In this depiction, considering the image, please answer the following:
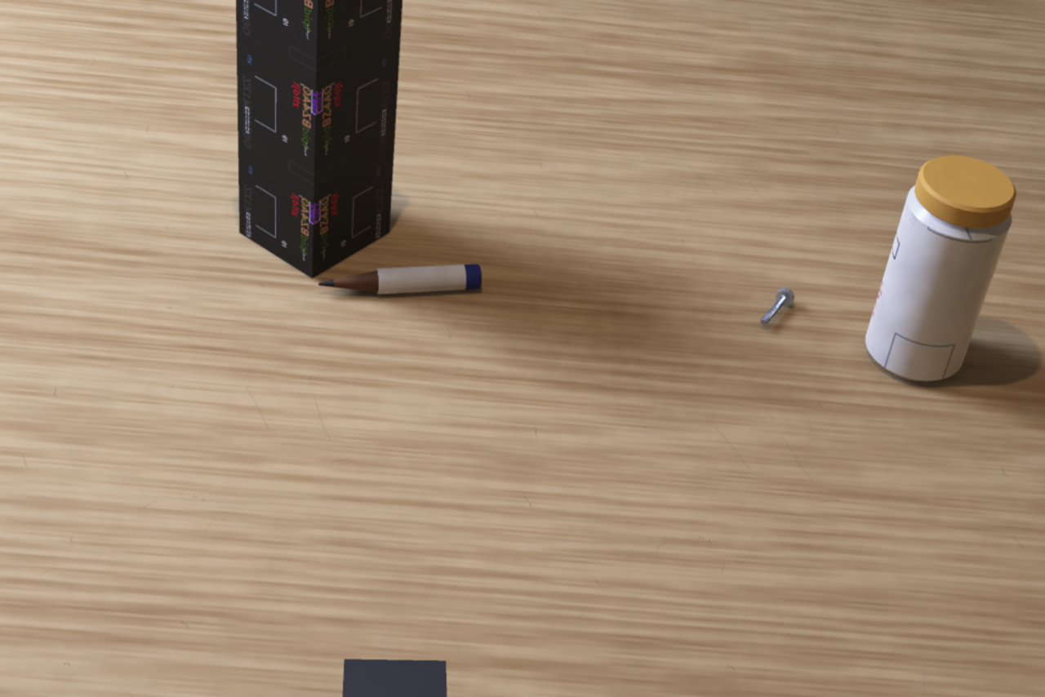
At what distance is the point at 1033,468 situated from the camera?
101.4cm

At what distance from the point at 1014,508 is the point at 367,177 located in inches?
17.69

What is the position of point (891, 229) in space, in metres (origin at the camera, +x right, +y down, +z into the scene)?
(0.262, -0.085, 1.193)

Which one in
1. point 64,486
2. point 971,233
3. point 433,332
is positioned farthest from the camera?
point 433,332

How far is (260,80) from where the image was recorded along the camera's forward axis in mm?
1025

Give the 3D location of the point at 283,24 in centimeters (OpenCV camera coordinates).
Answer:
(-14.0, -19.1, 98.5)

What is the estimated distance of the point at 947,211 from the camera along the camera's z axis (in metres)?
0.983

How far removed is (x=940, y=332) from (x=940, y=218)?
0.268 feet

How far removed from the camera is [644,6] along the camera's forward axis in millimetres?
1409

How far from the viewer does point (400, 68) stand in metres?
1.295

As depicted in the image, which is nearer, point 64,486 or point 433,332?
point 64,486

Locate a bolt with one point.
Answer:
(781, 300)

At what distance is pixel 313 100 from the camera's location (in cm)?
100.1

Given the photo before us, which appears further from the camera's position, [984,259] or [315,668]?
[984,259]

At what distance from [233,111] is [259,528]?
419 mm

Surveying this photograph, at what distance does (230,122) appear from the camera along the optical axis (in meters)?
1.216

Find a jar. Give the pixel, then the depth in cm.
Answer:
(940, 268), 100.3 cm

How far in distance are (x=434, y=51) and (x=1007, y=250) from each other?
46.4cm

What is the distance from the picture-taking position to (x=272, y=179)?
1064 millimetres
